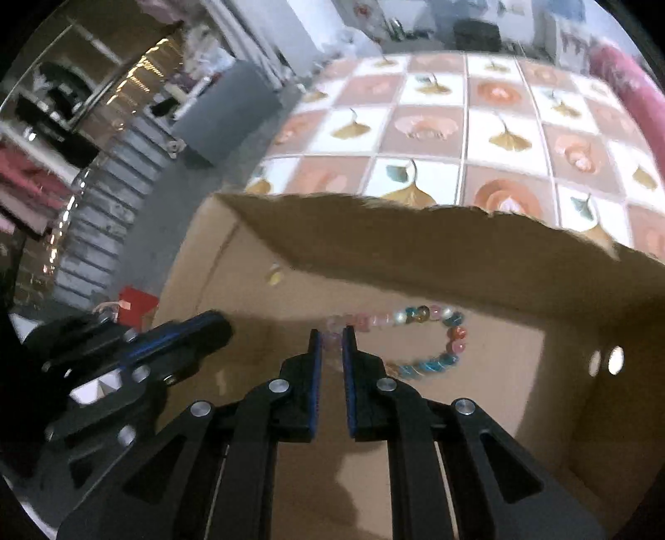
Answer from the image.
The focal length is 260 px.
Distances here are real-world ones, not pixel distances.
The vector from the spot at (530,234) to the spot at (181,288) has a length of 19 centimeters.
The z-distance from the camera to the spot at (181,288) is 15 centimeters.
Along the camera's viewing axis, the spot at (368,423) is 7 centimeters out.
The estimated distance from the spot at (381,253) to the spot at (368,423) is 10 centimeters.
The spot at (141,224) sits 164 centimeters from the camera.
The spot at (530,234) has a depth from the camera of 8 centimeters.
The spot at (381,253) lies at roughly 15 centimeters from the camera.
